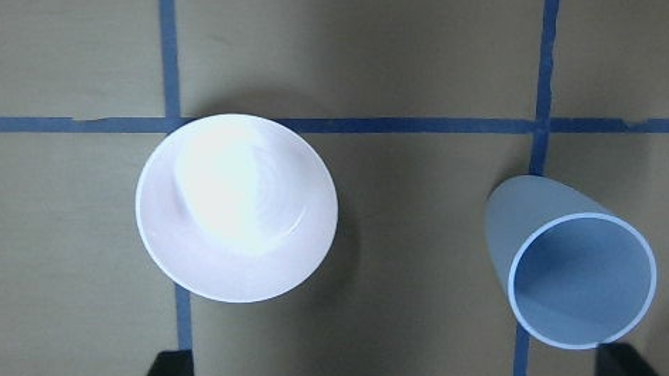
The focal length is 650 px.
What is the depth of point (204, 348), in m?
0.493
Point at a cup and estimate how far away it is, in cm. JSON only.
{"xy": [576, 270], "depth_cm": 42.6}
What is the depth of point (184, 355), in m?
0.139
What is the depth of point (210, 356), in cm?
49.4
